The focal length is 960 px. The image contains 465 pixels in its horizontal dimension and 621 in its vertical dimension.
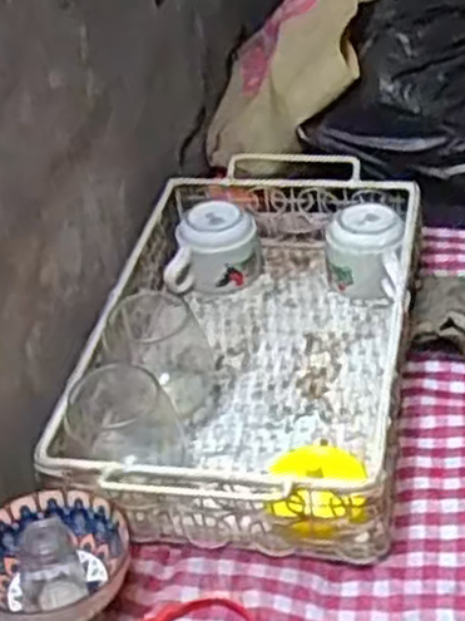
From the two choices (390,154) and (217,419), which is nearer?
(217,419)

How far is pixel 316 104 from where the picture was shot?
3.339 ft

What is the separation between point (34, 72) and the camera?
713 millimetres

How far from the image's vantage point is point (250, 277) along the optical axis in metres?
0.945

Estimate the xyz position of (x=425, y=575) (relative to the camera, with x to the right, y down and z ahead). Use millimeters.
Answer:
(134, 183, 656)

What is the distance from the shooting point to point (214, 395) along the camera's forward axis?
2.712ft

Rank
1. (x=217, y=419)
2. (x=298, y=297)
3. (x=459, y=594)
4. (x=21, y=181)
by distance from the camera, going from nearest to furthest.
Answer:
1. (x=459, y=594)
2. (x=21, y=181)
3. (x=217, y=419)
4. (x=298, y=297)

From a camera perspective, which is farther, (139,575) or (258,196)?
(258,196)

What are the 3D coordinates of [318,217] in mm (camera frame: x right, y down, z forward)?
(87, -93, 974)

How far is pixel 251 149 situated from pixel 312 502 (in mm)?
476

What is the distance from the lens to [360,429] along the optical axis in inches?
30.47

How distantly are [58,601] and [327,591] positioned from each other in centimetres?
18.8

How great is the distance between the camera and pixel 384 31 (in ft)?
3.328

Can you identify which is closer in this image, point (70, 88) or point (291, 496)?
point (291, 496)

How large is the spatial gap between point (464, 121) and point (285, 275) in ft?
0.810

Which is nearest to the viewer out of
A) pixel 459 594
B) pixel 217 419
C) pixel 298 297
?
pixel 459 594

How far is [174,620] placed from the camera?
2.141 feet

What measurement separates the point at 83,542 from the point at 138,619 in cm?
6.9

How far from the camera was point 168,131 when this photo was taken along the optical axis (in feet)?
3.609

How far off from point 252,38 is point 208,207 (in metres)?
0.370

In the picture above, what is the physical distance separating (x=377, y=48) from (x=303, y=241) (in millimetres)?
213

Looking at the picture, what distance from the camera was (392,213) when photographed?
0.909 m

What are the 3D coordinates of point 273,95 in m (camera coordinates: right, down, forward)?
(0.045, -0.230, 1.047)
